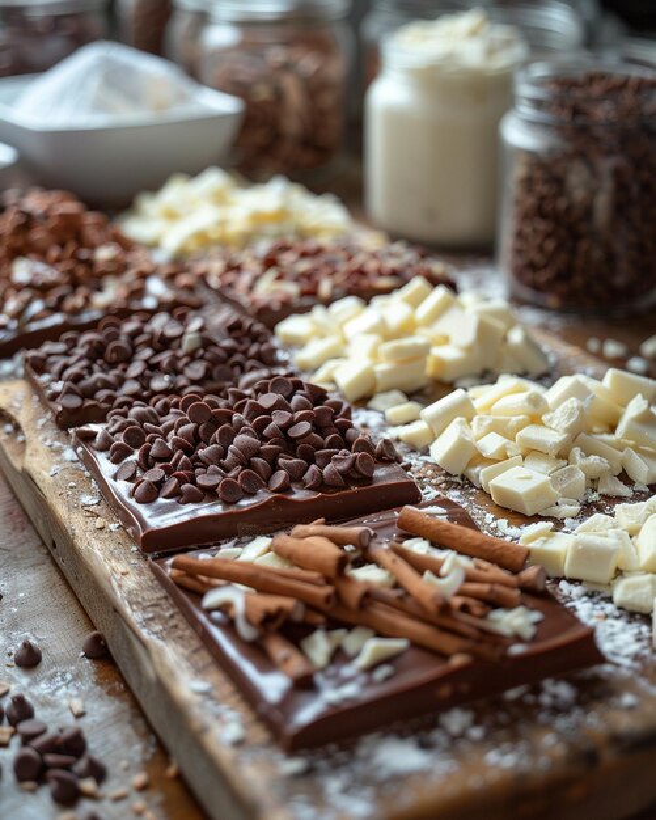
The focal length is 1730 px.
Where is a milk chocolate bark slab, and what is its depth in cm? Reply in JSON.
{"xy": [402, 685], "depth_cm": 48.9}
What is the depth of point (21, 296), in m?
0.738
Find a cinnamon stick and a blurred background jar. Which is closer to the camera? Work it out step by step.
Cinnamon stick: at (261, 578), depth ≈ 51.7 cm
Blurred background jar: at (440, 127), depth ≈ 84.9 cm
Compare the depths: 51.7 < 84.9
Answer: cinnamon stick
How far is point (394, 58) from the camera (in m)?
0.848
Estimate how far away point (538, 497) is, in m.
0.581
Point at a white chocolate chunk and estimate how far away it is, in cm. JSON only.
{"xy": [523, 490], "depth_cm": 58.0}
